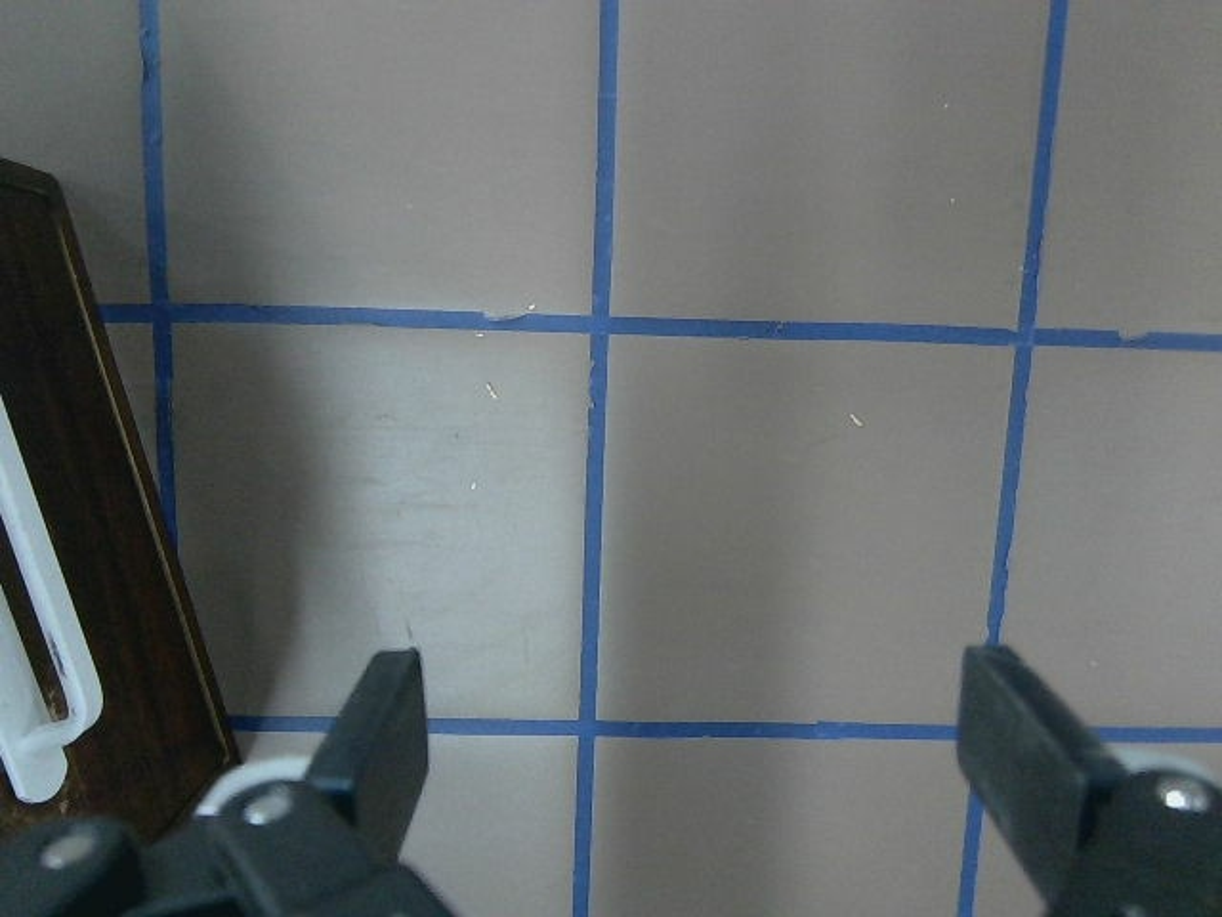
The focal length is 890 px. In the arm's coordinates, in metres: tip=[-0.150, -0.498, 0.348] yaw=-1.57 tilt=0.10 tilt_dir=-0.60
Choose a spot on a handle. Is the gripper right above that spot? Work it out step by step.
Handle: pixel (31, 736)
Where the gripper would land: (628, 446)
Gap right in the picture ≈ -0.233 m
Gap up in the picture ≈ -0.085 m
Picture right, in the arm's axes = (cos(yaw), sin(yaw)) = (cos(-1.57), sin(-1.57)) = (0.001, -1.000)
Picture up, in the arm's axes = (-sin(yaw), cos(yaw)) = (1.000, 0.001)
Move = gap right * picture right + gap up * picture up = -0.233 * (0.001, -1.000) + (-0.085) * (1.000, 0.001) = (-0.085, 0.233) m
Goal = tip + move = (-0.150, -0.498) + (-0.085, 0.233) = (-0.235, -0.265) m
Length of the move = sqrt((-0.085)^2 + 0.233^2) = 0.248 m
Lined up (within 0.02 m)? 0.248 >= 0.02, so no
